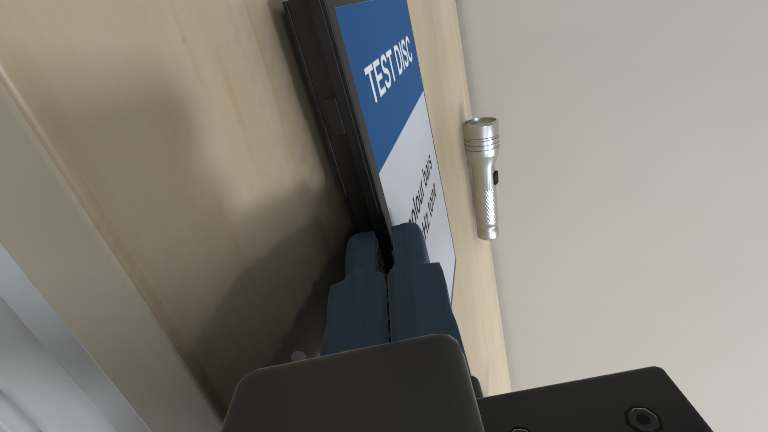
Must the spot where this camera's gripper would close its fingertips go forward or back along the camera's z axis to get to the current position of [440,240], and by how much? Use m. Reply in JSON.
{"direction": "forward", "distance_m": 0.095}

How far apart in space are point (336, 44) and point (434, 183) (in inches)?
5.70

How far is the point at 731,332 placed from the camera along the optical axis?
731mm

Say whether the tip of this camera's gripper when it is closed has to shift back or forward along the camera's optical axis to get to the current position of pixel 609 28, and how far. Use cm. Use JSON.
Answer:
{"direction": "forward", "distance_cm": 39.0}

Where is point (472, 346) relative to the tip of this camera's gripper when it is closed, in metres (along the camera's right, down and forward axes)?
(0.094, 0.126, 0.285)

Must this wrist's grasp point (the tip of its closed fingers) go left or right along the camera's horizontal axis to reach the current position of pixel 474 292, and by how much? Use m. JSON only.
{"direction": "right", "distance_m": 0.108}

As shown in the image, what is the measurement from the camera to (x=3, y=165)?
2.61 inches

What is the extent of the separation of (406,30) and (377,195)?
123mm

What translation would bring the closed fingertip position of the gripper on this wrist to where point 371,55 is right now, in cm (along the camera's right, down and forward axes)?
(-0.7, -7.6, -0.6)

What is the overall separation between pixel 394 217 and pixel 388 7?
0.327 ft

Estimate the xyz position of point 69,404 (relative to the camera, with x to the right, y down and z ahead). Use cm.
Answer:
(-11.9, 7.2, 15.4)

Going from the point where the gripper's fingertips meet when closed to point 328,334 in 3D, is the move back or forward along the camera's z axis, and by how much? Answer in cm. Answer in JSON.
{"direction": "back", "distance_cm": 5.1}

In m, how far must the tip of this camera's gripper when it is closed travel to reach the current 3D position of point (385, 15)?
0.106

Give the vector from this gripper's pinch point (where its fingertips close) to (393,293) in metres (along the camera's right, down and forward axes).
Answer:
(0.000, 0.006, -0.041)

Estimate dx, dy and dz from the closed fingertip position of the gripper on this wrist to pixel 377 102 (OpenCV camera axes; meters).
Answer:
(-0.005, -0.059, -0.005)

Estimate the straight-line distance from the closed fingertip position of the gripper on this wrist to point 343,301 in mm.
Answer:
44

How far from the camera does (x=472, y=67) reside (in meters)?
0.614

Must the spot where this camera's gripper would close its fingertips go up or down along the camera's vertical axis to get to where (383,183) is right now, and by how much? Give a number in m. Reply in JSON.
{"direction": "up", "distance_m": 0.028}

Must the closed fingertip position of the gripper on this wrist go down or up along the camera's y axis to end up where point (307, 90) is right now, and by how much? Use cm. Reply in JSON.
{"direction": "up", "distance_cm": 6.0}

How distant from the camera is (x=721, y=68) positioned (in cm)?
53.9
